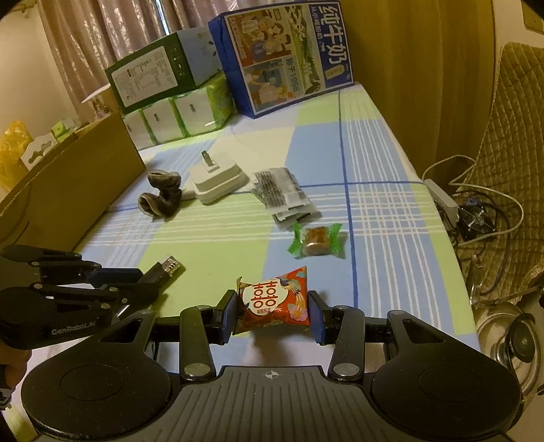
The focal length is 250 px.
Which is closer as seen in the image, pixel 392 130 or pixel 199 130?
pixel 199 130

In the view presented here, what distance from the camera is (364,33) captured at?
0.447 metres

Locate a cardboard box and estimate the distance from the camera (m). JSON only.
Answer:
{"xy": [67, 190], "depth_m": 0.290}

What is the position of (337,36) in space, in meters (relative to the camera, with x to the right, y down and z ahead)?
(0.145, -0.439, 0.421)

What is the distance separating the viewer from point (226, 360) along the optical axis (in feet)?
0.534

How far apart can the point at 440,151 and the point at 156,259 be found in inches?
32.51

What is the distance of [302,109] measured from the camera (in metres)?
0.454

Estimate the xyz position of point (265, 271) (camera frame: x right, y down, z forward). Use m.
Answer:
(-0.005, 0.031, 0.214)

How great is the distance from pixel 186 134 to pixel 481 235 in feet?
2.492

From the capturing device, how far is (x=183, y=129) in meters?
0.478

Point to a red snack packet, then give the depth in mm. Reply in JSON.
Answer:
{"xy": [272, 303], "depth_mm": 132}

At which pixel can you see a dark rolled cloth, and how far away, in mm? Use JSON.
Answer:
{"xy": [160, 200], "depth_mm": 290}

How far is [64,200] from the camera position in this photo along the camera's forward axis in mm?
286

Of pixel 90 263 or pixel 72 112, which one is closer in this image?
pixel 90 263

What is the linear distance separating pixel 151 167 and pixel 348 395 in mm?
481

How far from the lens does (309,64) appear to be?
0.443 metres

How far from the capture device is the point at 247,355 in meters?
0.163

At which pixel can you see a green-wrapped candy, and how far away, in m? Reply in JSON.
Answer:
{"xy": [316, 240], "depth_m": 0.204}

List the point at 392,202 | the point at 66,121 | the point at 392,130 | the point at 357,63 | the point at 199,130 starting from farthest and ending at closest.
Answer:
the point at 66,121 → the point at 392,130 → the point at 357,63 → the point at 199,130 → the point at 392,202

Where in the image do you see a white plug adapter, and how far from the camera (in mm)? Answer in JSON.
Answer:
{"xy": [217, 180], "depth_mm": 292}

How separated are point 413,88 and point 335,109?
333 millimetres

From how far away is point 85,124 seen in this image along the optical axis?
3.577 feet
